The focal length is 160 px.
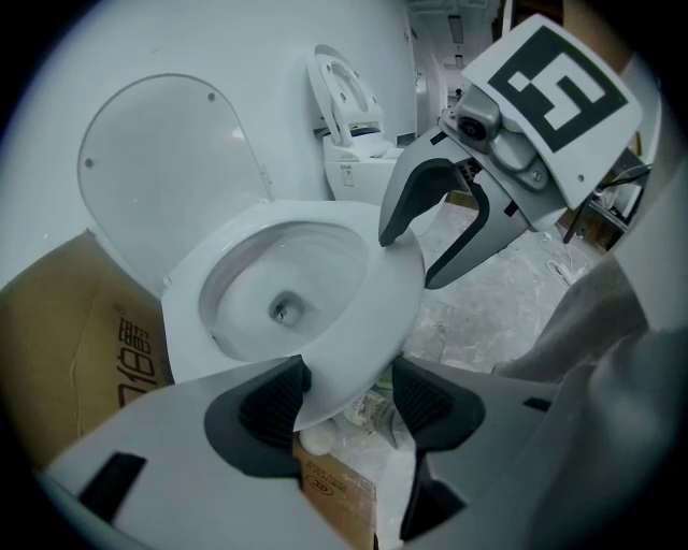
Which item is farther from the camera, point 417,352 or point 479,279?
point 479,279

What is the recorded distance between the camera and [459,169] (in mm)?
93

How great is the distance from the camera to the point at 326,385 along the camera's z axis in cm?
8.9

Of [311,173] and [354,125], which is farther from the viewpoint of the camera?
[311,173]

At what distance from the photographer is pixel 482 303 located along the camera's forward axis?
556 millimetres

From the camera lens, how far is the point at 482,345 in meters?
0.46

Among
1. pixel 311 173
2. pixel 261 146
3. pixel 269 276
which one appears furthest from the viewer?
pixel 311 173

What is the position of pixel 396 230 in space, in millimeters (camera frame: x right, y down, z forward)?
(47, -44, 150)

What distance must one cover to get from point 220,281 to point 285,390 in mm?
333

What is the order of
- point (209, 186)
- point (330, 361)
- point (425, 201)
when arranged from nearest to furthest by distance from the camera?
1. point (330, 361)
2. point (425, 201)
3. point (209, 186)

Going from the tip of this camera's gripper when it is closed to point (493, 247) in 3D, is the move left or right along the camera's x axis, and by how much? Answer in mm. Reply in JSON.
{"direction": "right", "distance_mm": 92}

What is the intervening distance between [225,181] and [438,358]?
78.2cm

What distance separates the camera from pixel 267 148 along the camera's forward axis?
519mm

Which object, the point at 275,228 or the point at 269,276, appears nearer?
the point at 275,228

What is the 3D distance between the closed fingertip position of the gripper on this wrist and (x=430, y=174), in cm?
15.3

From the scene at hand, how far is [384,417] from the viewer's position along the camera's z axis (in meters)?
0.33

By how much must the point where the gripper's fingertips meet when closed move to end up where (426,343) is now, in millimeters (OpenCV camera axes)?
(269, 182, 404)

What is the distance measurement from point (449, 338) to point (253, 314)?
0.63m

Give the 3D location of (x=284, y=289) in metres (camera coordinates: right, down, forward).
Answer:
(-0.175, 0.037, 0.437)

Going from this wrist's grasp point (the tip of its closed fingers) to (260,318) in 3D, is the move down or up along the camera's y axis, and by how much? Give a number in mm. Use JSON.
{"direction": "down", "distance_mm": 53}

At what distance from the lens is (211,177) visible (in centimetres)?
25.3

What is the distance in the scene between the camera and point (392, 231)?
0.15 meters

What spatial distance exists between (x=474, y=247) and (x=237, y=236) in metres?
0.38

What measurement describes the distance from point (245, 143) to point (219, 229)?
0.21 metres

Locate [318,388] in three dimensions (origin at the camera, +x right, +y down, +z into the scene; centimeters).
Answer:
(-1.7, 6.9, 8.7)

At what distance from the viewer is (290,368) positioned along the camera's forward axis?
0.07 meters

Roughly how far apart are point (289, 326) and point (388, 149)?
37.37 inches
